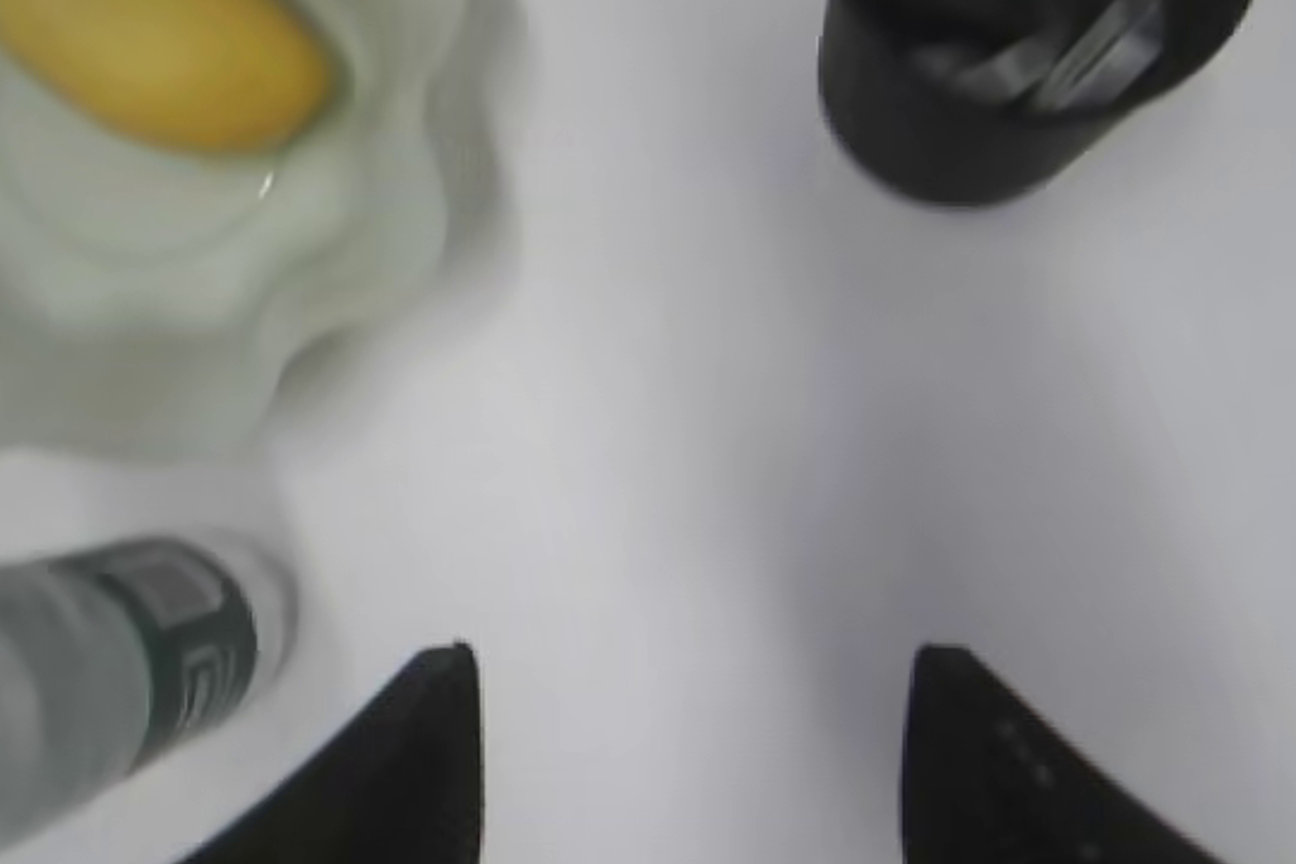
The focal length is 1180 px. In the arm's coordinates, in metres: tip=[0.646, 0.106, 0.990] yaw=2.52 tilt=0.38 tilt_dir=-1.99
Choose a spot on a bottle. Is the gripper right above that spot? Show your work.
Bottle: at (51, 675)
Going straight down, the gripper lands at: (734, 549)
Error right in the image ≈ -0.132 m
Error up in the image ≈ -0.016 m
Image right, in the arm's axes = (cos(yaw), sin(yaw)) = (cos(2.52), sin(2.52)) = (-0.813, 0.582)
Image up, in the arm's axes = (-sin(yaw), cos(yaw)) = (-0.582, -0.813)
Move = error right * image right + error up * image up = -0.132 * (-0.813, 0.582) + (-0.016) * (-0.582, -0.813) = (0.117, -0.064) m
Target = tip + move = (0.646, 0.106) + (0.117, -0.064) = (0.763, 0.042) m
Length of the move = sqrt(0.117^2 + (-0.064)^2) = 0.133 m
Lined up (within 0.02 m)? 0.133 >= 0.02, so no
